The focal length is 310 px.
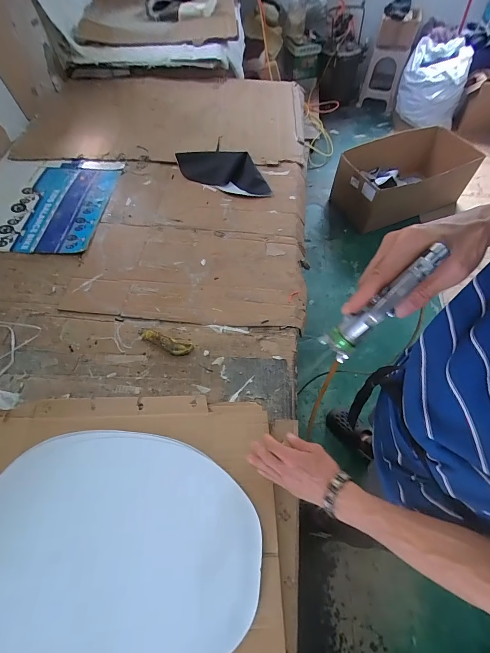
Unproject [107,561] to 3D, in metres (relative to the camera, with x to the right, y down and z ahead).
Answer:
(-0.224, 0.383, 0.501)

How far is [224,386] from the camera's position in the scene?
724 millimetres

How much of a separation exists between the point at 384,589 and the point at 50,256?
5.290ft

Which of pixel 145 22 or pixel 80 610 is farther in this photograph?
pixel 145 22

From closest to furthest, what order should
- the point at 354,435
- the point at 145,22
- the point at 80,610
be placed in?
1. the point at 80,610
2. the point at 354,435
3. the point at 145,22

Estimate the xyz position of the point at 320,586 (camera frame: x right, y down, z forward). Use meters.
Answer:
(0.271, 0.936, 1.106)

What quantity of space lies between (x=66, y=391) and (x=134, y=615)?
0.452 metres

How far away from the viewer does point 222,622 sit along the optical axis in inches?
18.43

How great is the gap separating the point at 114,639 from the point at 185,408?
351 millimetres

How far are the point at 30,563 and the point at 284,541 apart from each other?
41.2 cm

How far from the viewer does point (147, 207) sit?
1072mm

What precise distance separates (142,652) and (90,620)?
0.292ft

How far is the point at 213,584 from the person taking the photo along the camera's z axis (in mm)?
497

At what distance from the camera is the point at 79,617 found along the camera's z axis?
453mm

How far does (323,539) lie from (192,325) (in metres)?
0.979

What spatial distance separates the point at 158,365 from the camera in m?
0.751

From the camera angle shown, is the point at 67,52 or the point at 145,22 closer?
the point at 67,52

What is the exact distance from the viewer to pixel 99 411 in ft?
2.102

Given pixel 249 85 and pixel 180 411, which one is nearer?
pixel 180 411

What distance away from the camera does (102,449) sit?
0.582m

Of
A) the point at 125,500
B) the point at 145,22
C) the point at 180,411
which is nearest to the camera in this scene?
the point at 125,500

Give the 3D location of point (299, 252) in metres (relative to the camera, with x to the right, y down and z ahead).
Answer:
(0.176, -0.239, 0.989)

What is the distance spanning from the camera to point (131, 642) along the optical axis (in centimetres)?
44.4
